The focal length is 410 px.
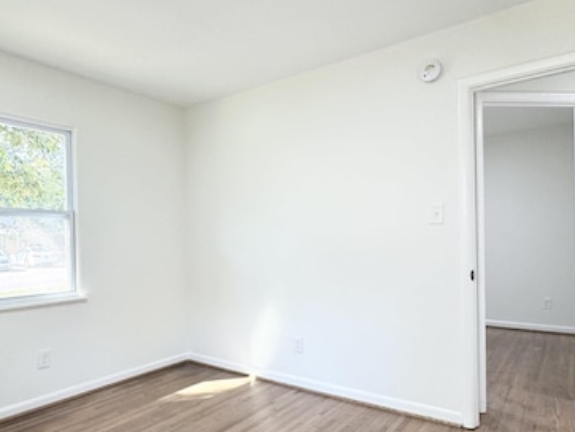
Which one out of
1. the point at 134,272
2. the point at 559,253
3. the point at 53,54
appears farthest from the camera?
the point at 559,253

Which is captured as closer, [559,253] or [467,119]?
[467,119]

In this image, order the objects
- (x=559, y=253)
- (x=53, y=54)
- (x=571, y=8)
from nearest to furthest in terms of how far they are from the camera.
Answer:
(x=571, y=8)
(x=53, y=54)
(x=559, y=253)

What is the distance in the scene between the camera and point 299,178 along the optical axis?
331 cm

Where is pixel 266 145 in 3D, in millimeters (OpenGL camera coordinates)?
(-197, 576, -3514)

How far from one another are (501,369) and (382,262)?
1845 mm

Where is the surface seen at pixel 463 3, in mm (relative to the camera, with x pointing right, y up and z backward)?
(947, 1149, -2451)

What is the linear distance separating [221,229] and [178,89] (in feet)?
4.15

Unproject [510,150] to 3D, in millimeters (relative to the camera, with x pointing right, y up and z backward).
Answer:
(2877, 826, -5719)

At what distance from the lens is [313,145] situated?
324 cm

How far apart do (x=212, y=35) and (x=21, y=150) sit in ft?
5.18

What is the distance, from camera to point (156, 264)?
3.73m

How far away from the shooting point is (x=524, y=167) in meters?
5.61

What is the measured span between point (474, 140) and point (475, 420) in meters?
1.72

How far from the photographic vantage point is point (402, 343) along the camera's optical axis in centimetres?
278

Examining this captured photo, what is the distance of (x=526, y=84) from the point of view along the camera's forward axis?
3.27 meters

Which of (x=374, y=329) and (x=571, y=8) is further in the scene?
(x=374, y=329)

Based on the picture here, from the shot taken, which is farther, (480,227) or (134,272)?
(134,272)

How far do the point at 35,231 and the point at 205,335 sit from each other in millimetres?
1776

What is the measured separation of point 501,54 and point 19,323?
11.5 feet

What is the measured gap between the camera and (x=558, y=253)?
534 centimetres

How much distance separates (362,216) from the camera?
2.98 meters

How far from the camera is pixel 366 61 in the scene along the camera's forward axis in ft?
9.92
